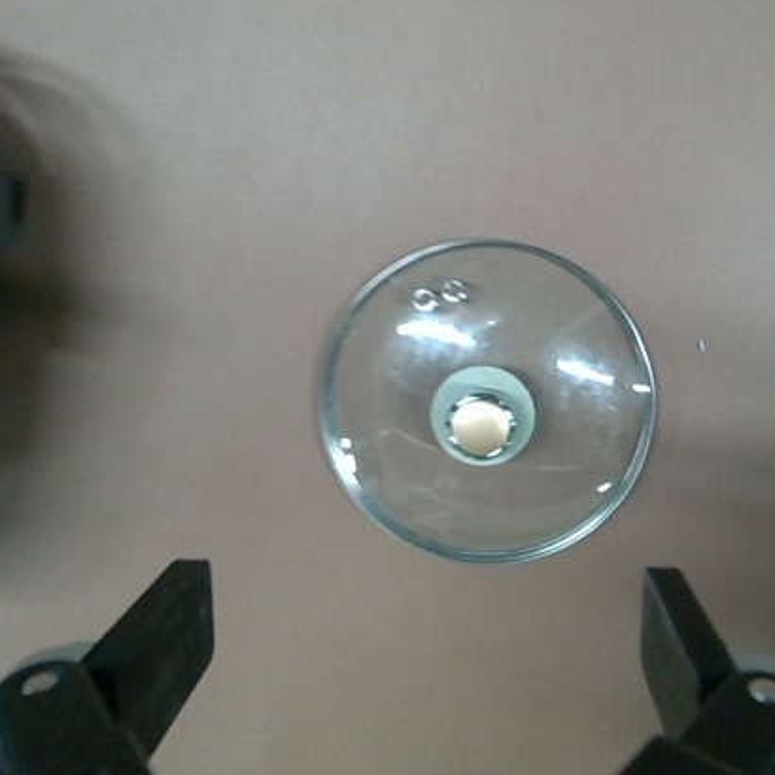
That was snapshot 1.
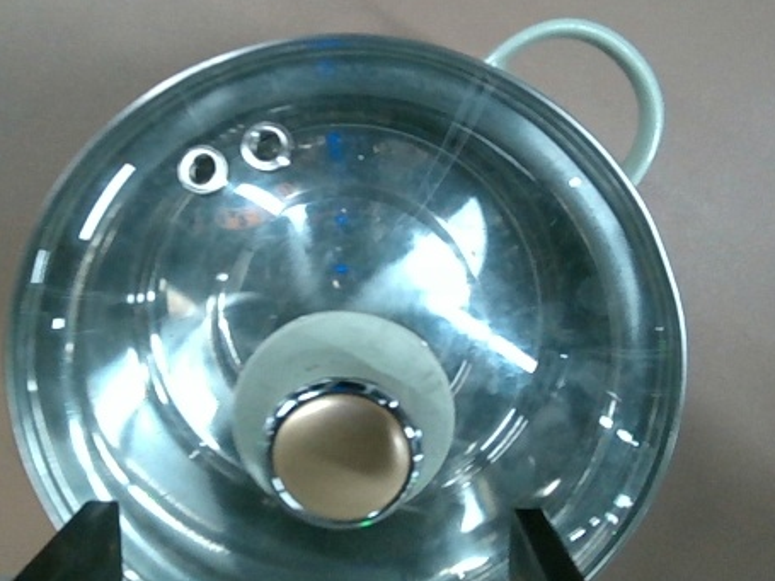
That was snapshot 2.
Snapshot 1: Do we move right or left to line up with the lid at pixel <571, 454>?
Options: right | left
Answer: right
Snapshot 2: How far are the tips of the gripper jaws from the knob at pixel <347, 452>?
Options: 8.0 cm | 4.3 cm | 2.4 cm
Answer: 2.4 cm
